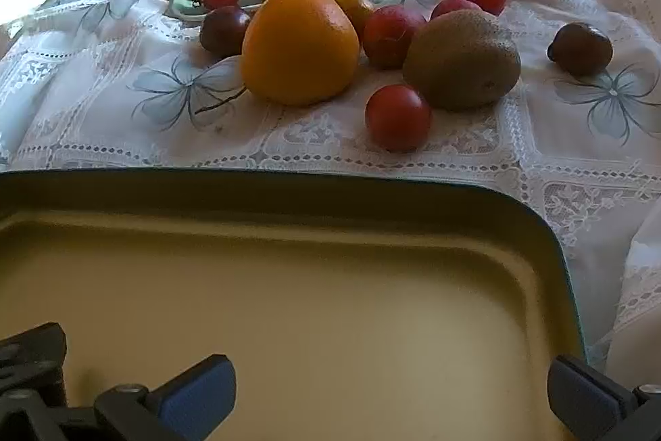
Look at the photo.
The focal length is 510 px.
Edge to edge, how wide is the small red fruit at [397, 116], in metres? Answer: 0.033 metres
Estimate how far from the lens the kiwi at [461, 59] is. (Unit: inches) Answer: 9.8 inches
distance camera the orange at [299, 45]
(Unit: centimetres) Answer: 25.1 centimetres
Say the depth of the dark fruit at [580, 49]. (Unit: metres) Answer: 0.277 metres
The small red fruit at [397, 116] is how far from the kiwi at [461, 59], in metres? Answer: 0.048 metres
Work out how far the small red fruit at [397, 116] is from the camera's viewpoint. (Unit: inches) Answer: 9.5 inches
